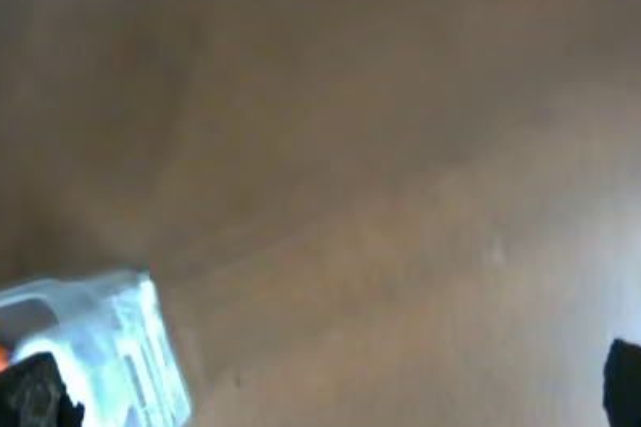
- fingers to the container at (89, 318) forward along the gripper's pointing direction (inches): 5.7
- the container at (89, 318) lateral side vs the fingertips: left
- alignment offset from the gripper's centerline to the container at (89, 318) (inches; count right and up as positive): -4.6, -4.0
